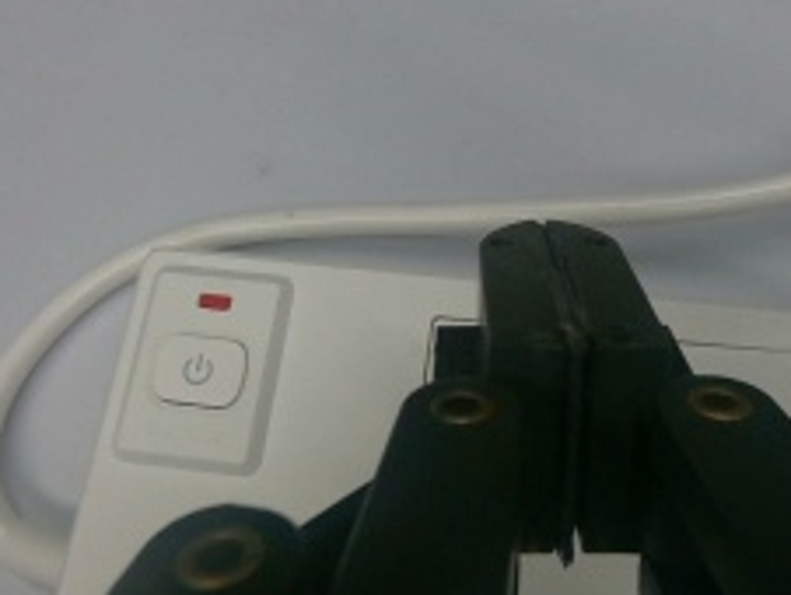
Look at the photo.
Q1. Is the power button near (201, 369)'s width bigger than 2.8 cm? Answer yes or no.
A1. No

